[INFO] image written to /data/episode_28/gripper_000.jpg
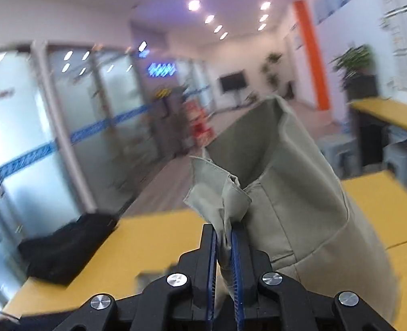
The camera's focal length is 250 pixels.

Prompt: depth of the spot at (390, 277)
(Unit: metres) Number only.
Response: 0.1

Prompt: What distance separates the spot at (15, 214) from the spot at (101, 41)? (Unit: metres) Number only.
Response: 2.7

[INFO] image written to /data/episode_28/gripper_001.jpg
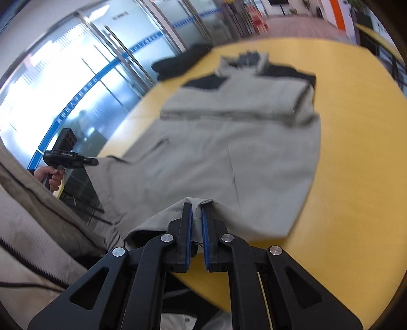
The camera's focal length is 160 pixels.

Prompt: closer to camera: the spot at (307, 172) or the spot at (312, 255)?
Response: spot at (312, 255)

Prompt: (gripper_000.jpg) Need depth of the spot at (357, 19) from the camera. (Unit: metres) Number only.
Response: 1.9

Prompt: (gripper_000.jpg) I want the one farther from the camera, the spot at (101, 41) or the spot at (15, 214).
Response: spot at (101, 41)

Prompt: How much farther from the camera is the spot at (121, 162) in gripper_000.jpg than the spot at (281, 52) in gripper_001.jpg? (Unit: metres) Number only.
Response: 3.1

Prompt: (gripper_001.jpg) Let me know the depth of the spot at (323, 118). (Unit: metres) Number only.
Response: 0.2

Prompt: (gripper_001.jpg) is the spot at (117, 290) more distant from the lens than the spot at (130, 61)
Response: Nope

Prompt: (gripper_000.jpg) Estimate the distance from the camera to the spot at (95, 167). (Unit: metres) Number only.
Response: 3.0

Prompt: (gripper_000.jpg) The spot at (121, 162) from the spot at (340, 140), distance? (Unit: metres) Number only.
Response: 2.9

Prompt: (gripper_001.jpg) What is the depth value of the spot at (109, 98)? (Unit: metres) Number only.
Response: 1.8

